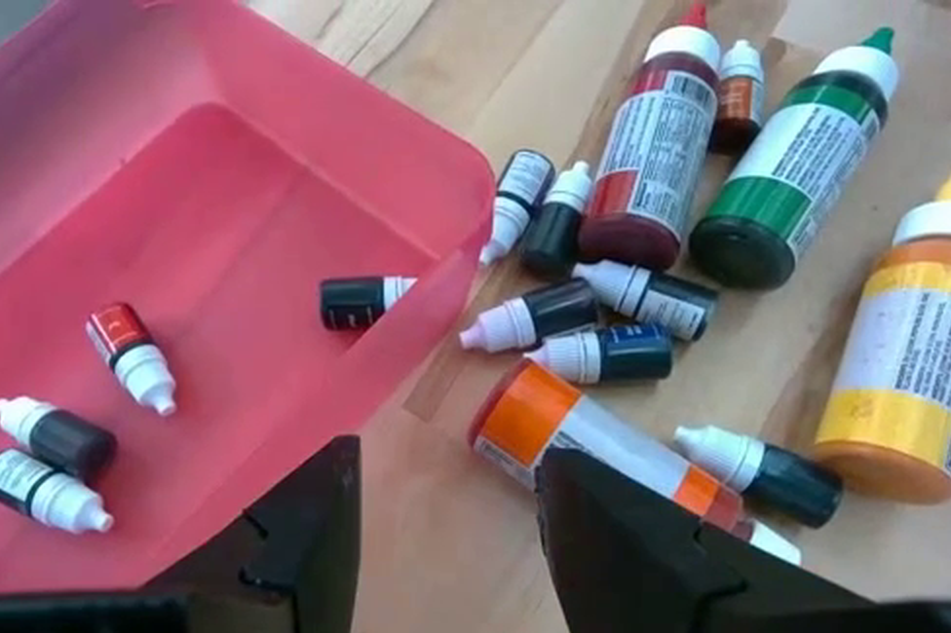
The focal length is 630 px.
**Question:** Measuring the gap starting at the gripper and ending at the large orange bottle at 889,441, which direction would the ruler point, from the camera's view, right or left?
**Answer:** right

**Question:** If you edit the photo so the large orange bottle at 889,441 and the red bottle at 634,230 trade places, would the large orange bottle at 889,441 then be on the left or right of the red bottle at 634,230?
**Answer:** left

**Question:** With col = 1 - int(2 * x / width), which index would the red bottle at 634,230 get, column 0 or column 1?
**Answer:** column 0

